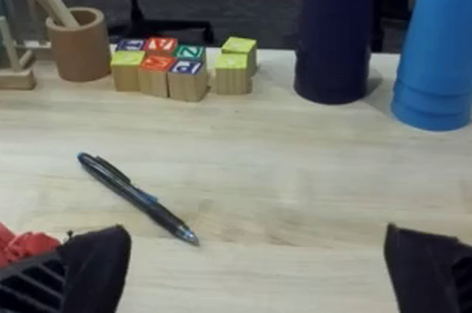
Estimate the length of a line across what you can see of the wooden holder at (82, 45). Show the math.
Real span: about 5.8 cm
Edges: (52, 51), (109, 37)
Span in the image = sqrt((109 - 52)^2 + (51 - 37)^2) = 59 px
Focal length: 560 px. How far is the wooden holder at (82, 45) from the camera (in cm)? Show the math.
Depth = focal length * real span / span in the image = 560 * 5.8 / 59 = 55.1 cm
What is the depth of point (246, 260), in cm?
39.0
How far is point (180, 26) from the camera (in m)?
2.62
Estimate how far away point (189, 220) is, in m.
0.42
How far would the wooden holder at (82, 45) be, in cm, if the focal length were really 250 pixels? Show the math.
Depth = focal length * real span / span in the image = 250 * 5.8 / 59 = 24.6 cm
